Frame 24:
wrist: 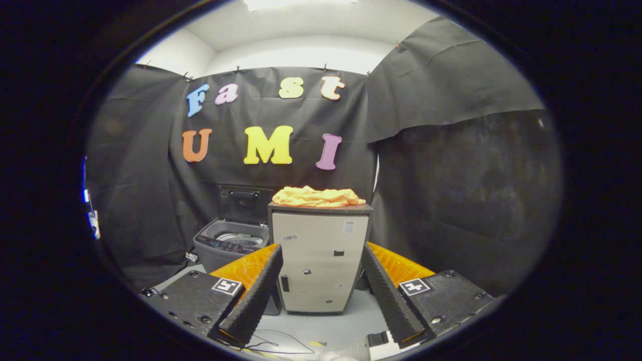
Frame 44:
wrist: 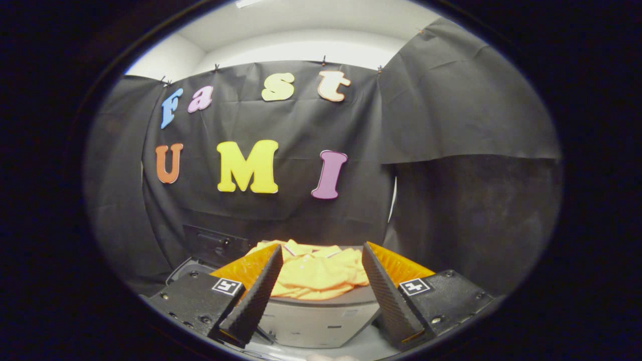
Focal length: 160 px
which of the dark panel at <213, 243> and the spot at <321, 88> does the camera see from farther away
The spot at <321, 88> is more distant.
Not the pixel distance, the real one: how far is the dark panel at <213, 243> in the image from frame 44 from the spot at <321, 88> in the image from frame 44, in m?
That's roughly 1.021 metres.
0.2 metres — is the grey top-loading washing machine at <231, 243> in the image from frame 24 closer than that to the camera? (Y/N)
N.
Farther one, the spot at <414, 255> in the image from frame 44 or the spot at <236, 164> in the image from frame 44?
Looks like the spot at <236, 164> in the image from frame 44.
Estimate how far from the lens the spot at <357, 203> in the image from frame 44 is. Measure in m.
Somewhere near 0.852 metres.
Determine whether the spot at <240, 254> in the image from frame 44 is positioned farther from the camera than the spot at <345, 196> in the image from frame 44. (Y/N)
N.
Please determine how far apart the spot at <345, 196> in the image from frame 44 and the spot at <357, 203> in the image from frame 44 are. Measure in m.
0.078 metres
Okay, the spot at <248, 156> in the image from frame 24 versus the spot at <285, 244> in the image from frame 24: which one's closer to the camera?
I'd say the spot at <285, 244> in the image from frame 24.
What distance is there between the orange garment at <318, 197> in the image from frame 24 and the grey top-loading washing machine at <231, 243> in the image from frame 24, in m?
About 0.488 metres, straight-line.
